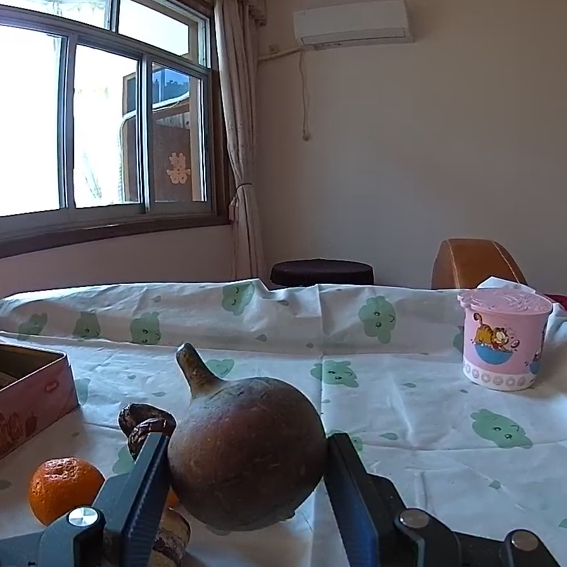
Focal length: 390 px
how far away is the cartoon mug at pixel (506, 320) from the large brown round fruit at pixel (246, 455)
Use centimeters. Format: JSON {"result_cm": 31.7}
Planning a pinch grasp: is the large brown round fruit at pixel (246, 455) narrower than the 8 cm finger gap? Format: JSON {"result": true}
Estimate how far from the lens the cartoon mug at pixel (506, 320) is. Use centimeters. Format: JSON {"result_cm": 29.7}
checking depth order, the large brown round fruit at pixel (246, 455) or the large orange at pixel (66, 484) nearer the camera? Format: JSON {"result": "large brown round fruit"}
